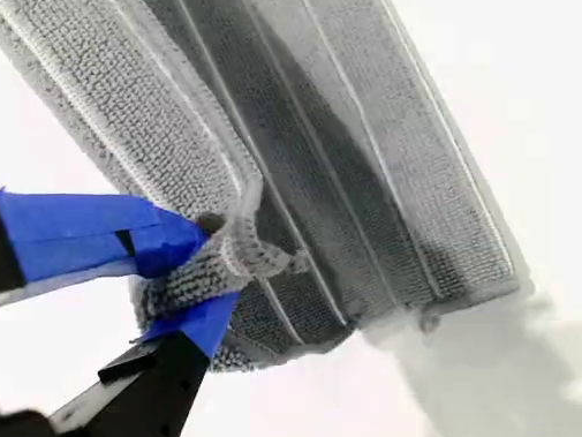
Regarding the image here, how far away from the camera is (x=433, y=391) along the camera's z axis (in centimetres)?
19.3

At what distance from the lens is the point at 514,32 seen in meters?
0.166

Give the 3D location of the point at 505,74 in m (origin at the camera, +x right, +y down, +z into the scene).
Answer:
(0.069, -0.046, 0.170)

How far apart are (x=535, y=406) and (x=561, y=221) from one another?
0.063 metres

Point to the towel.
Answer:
(361,153)

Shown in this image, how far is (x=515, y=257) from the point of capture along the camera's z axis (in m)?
0.178

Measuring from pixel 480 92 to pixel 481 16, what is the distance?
0.94 inches

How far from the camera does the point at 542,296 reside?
176 millimetres

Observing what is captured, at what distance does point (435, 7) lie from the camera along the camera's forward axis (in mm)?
177

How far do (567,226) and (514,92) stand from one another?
0.045 metres

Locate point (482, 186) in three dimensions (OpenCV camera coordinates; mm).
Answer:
(63, -11, 175)

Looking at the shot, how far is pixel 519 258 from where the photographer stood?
0.584 feet

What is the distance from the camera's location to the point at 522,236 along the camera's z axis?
0.575ft

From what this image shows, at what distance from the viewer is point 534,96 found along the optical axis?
0.546 feet
